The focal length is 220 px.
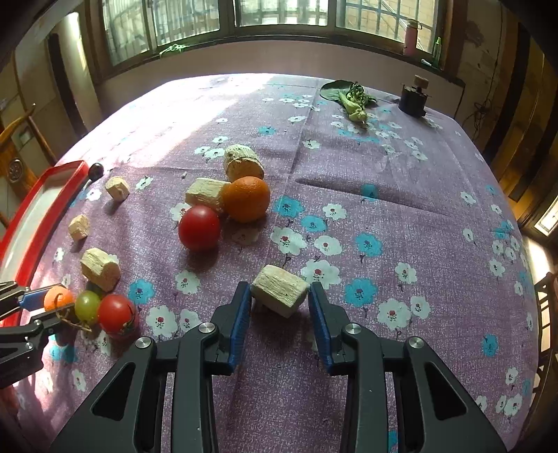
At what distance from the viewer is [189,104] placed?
0.364 meters

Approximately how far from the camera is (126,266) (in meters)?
0.146

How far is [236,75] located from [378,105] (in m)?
0.389

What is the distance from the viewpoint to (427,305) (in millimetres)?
124

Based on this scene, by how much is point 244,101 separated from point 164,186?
9.68 inches

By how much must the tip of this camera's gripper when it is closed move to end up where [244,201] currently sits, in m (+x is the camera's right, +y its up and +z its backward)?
(-0.025, 0.059, -0.024)

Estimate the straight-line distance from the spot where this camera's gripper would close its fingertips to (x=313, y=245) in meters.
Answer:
0.048

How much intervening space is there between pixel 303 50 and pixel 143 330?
1.236 metres

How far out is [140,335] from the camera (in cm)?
11.6

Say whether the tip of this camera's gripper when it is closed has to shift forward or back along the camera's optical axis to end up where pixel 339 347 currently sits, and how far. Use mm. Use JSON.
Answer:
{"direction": "back", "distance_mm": 57}

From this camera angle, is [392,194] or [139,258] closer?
[139,258]

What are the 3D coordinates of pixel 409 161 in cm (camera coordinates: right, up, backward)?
(17.1, 9.2, -22.8)

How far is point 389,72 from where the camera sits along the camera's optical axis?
75.2cm

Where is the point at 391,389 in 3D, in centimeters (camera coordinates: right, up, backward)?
(7.0, -9.7, -9.1)

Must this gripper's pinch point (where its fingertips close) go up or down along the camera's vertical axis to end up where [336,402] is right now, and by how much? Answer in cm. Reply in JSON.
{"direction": "down", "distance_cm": 6.4}

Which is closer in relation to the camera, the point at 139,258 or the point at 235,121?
the point at 139,258

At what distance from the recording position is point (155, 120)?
1.082 feet

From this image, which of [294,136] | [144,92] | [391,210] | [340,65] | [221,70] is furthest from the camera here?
[144,92]

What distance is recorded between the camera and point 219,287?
140 millimetres

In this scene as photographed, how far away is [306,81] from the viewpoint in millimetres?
418

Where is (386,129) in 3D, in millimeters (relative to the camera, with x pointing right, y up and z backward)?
(172, 161, -277)

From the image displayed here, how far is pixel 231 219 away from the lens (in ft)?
0.569

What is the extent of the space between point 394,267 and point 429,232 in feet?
0.198

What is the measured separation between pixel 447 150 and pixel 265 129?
0.304 metres

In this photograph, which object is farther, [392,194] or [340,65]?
[340,65]

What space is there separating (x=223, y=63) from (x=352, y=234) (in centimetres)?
130.6

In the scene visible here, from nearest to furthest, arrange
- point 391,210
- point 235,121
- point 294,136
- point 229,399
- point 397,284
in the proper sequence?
point 229,399 < point 397,284 < point 391,210 < point 294,136 < point 235,121
